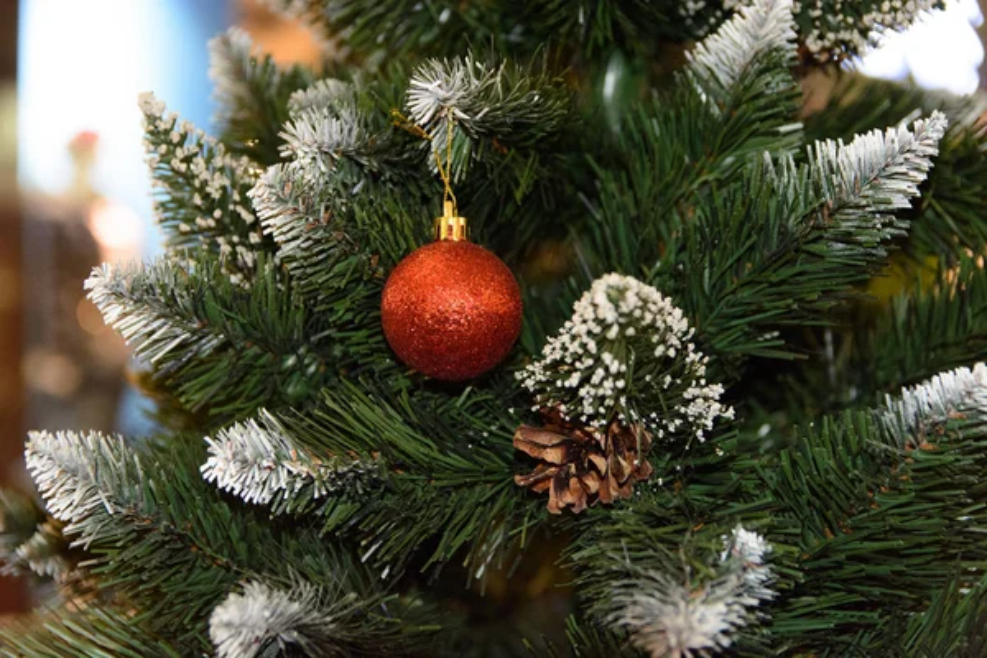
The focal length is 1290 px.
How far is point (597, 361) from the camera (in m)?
0.525
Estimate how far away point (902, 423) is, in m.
0.536
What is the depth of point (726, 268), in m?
0.585
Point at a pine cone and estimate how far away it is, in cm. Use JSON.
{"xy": [583, 461], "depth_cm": 56.7}
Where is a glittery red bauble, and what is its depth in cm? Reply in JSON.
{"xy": [451, 310], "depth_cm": 55.4}
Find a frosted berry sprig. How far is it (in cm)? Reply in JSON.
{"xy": [627, 364], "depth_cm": 52.7}
